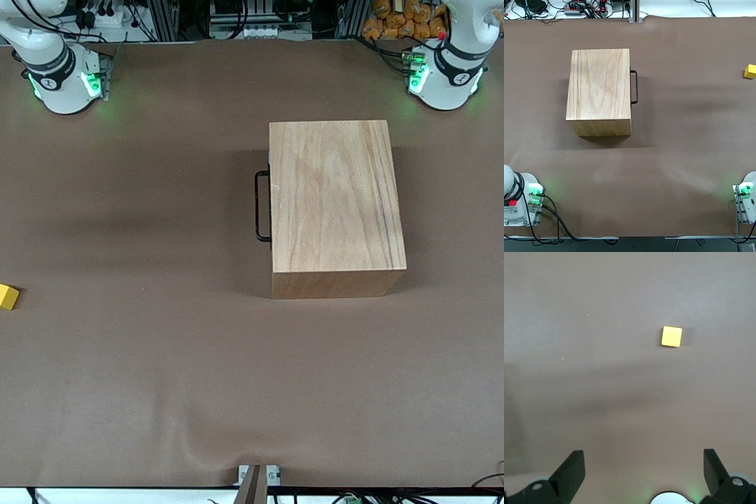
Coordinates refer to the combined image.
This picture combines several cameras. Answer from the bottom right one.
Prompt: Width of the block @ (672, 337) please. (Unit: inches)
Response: about 2.1 inches

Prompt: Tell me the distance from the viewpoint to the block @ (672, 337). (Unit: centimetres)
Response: about 56.3 centimetres

